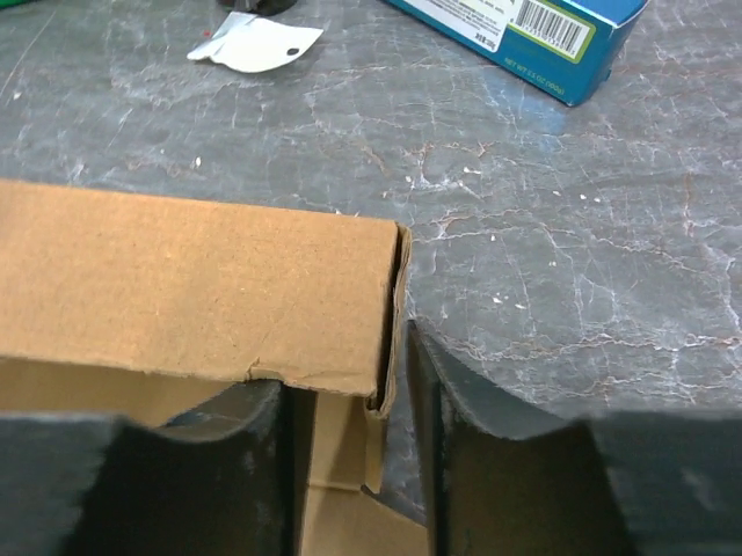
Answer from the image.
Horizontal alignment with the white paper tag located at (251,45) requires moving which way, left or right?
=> left
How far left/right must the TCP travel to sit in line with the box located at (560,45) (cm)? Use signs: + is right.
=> +10.6
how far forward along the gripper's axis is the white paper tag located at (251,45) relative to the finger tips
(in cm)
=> 20.3
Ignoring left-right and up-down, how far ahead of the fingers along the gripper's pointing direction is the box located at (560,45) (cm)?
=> 16.4
